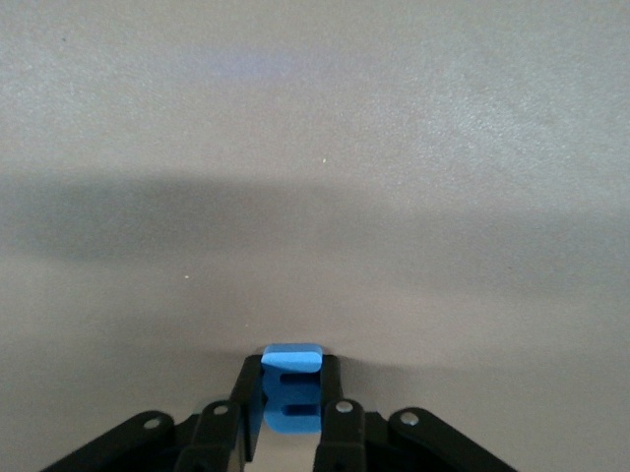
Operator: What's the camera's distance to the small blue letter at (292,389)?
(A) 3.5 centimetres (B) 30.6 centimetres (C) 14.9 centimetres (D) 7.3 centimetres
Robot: C
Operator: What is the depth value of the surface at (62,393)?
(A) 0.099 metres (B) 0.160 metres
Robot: B
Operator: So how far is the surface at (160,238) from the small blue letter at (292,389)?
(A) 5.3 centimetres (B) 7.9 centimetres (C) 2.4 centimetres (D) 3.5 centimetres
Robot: B
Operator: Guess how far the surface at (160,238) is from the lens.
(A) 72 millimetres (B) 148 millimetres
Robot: B
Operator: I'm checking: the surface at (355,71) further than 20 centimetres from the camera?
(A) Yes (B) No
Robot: B
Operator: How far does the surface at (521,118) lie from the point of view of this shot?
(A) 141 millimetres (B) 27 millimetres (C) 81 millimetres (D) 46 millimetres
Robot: A
